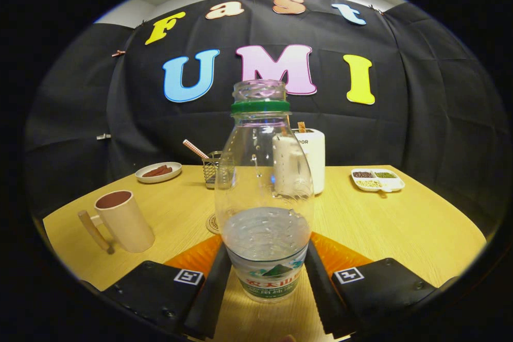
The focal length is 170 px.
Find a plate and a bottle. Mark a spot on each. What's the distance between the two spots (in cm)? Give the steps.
Plate: at (391, 184), depth ≈ 36.2 cm
Bottle: at (262, 190), depth ≈ 8.5 cm
Difference across the image ≈ 33.3 cm
Depth difference = 36.2 − 8.5 = 27.7 cm
Straight-line distance = √(difference across the image² + depth difference²) = √(33.3² + 27.7²) = 43.3 cm
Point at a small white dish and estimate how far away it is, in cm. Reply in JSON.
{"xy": [173, 165], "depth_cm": 67.8}
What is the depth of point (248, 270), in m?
0.093
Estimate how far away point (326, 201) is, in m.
0.351
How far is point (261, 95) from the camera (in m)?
0.084
